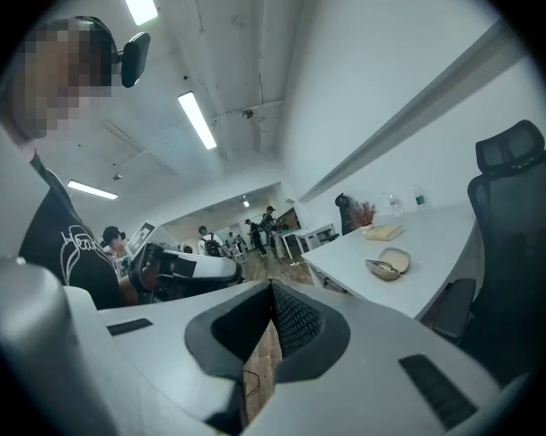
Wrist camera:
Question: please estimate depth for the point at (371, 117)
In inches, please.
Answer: About 31.0 in.

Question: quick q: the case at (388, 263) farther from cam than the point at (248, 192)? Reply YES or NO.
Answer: NO.

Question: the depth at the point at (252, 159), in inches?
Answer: About 134.6 in.

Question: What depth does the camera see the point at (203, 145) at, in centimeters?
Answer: About 265.9 cm.

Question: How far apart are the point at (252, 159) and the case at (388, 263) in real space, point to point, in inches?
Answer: About 142.1 in.

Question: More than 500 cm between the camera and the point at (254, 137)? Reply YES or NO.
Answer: NO.

